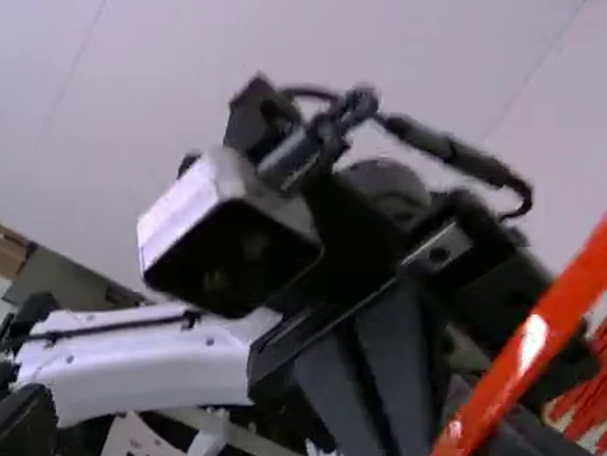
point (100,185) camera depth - 83.4cm
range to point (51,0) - 73.2cm
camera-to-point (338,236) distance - 18.0cm
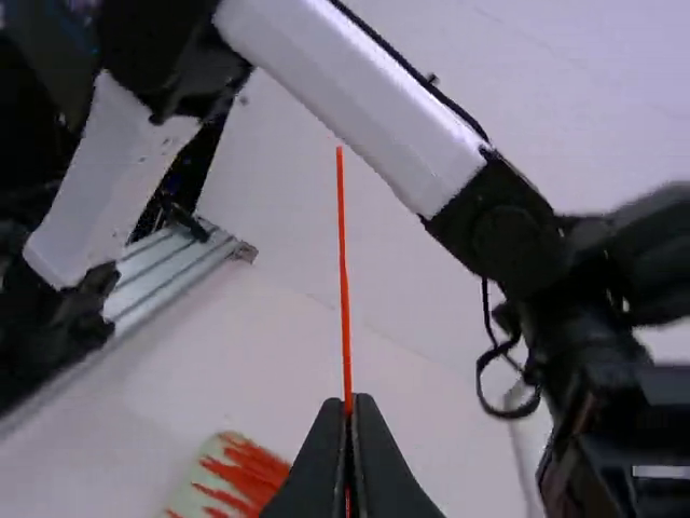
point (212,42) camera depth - 26.0cm
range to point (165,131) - 30.2cm
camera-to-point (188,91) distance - 28.2cm
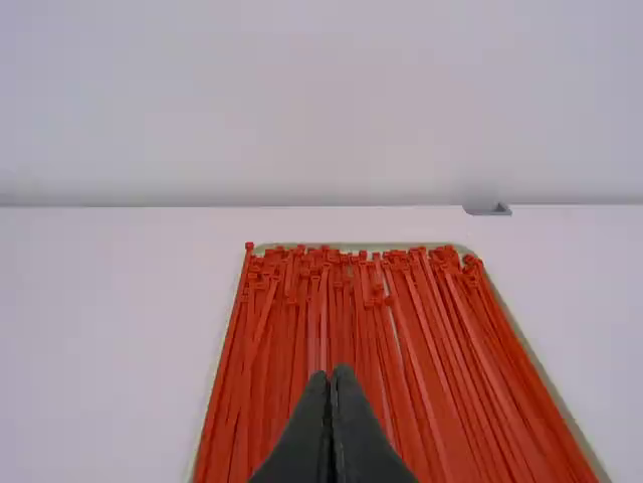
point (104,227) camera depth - 50.0cm
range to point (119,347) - 33.4cm
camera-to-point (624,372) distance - 32.4cm
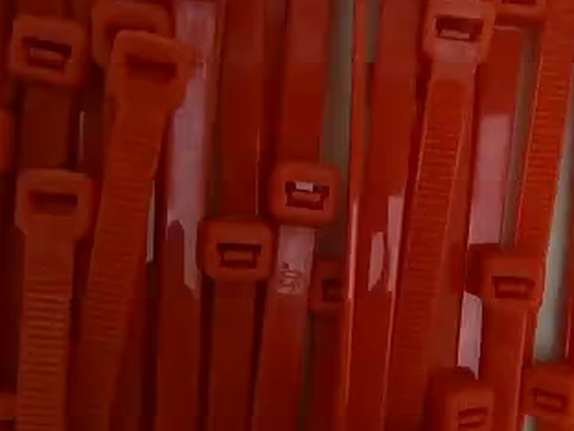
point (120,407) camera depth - 10.1cm
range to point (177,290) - 10.0cm
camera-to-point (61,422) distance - 9.9cm
